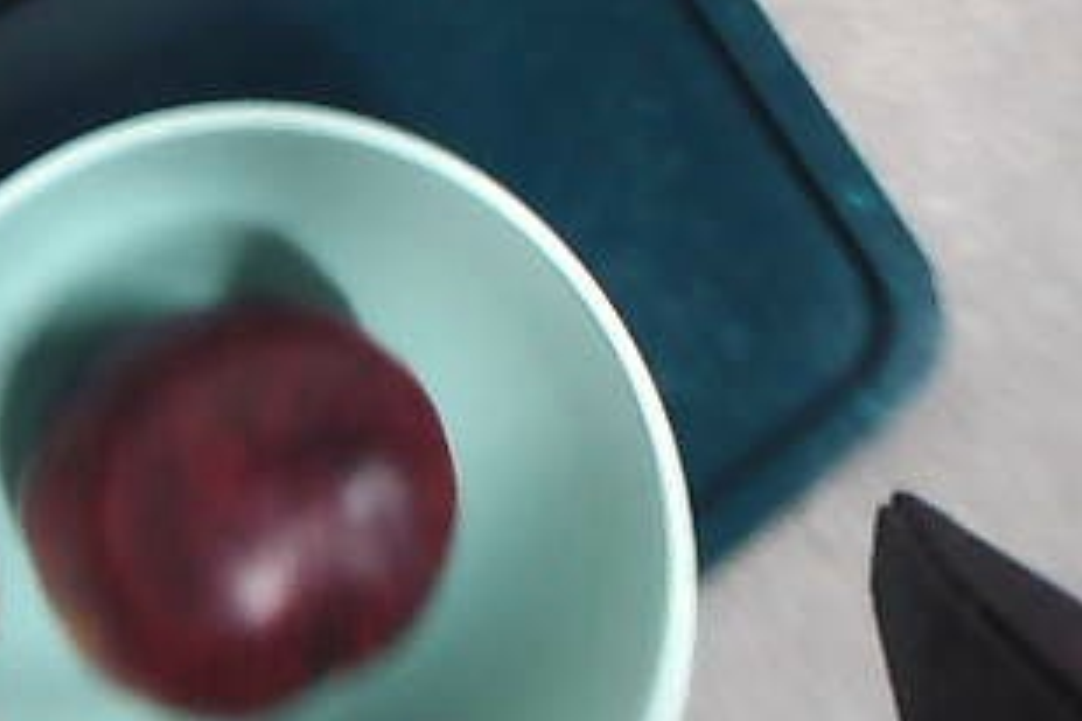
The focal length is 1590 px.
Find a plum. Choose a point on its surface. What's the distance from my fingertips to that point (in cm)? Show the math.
Where the fingertips would meet: pixel (452, 548), depth ≈ 12.3 cm
Plum: pixel (239, 488), depth ≈ 22.1 cm
Forward = object depth - fingertip depth = 22.1 - 12.3 = 9.8 cm
Right of the fingertips ≈ -2.9 cm
Down from the fingertips ≈ 1.5 cm
Distance = sqrt(forward^2 + right^2 + down^2) = sqrt(9.8^2 + (-2.9)^2 + 1.5^2) = 10.3 cm
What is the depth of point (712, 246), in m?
0.31
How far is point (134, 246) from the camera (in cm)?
25.6
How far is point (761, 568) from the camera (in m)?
0.30
